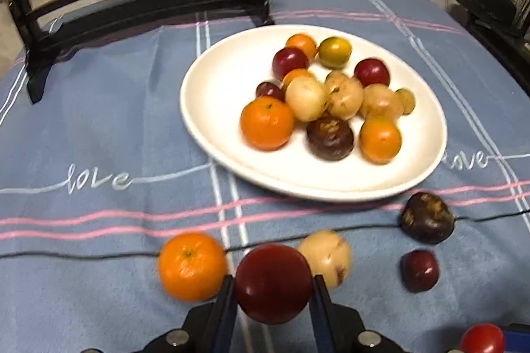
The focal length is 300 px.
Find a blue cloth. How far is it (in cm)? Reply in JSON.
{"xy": [94, 170], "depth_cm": 23.0}
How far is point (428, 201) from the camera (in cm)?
21.5
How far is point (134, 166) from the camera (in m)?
0.24
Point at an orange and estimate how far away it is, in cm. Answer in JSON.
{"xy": [193, 261], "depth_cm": 17.0}
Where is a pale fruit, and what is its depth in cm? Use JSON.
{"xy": [345, 90], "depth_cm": 24.5}
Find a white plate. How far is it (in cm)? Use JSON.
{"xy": [219, 83], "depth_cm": 27.7}
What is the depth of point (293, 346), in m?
0.18
